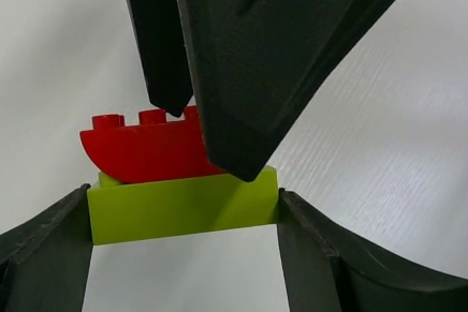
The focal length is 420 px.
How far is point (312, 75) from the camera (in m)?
0.088
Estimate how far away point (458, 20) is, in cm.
33.6
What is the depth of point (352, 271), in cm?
7.6
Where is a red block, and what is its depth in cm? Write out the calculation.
Position in the image: (140, 147)
Opposite edges: (147, 111), (154, 180)
Size in pixels = √((154 − 147)² + (180 − 111)²) = 69 px
Real size ≈ 2.3 cm
Distance from the camera = focal length × real size ÷ size in pixels = 420 × 2.3 ÷ 69 = 14.0 cm
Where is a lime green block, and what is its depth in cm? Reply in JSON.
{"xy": [180, 206], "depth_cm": 13.9}
